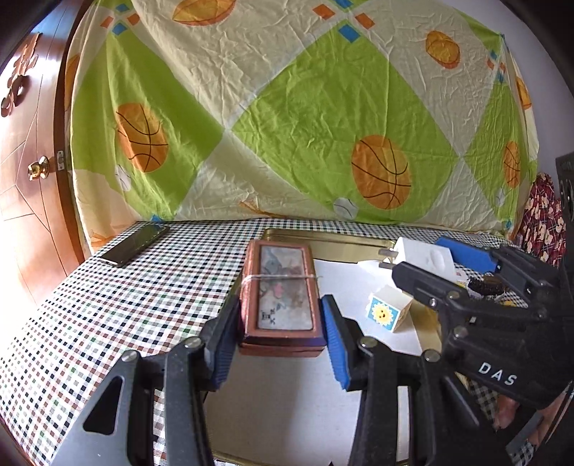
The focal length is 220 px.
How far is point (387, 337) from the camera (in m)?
0.19
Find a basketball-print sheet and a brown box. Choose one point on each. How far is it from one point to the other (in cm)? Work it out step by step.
Basketball-print sheet: pixel (359, 110), depth ~ 34.4 cm
Brown box: pixel (280, 308), depth ~ 10.5 cm
Difference across the image ~ 32.6 cm
Depth difference = 34.4 - 10.5 = 23.9 cm
Straight-line distance = sqrt(difference across the image**2 + depth difference**2) = sqrt(32.6**2 + 23.9**2) = 40.4 cm
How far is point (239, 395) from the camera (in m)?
0.14
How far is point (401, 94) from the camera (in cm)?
32.2
